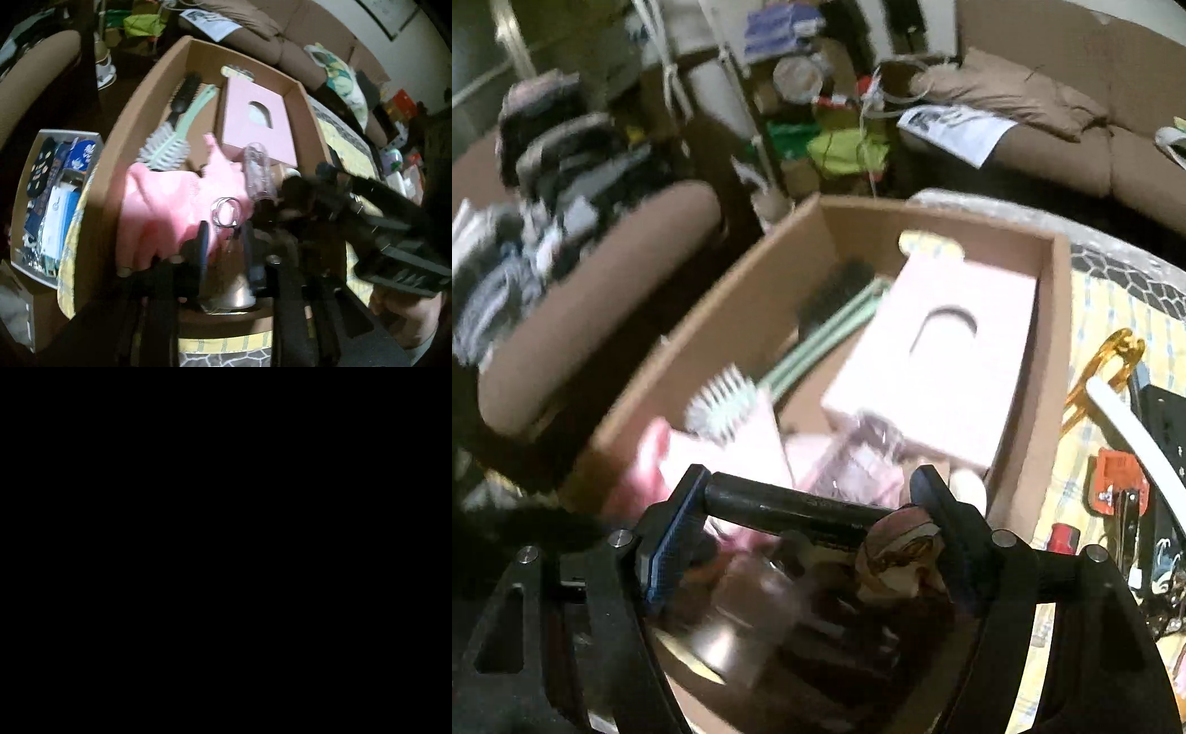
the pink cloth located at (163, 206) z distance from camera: 12 centimetres
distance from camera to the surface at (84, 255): 7 centimetres
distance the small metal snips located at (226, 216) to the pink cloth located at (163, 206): 5 centimetres
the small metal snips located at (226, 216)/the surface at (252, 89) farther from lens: the surface at (252, 89)
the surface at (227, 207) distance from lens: 15 centimetres
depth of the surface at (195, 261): 8 centimetres
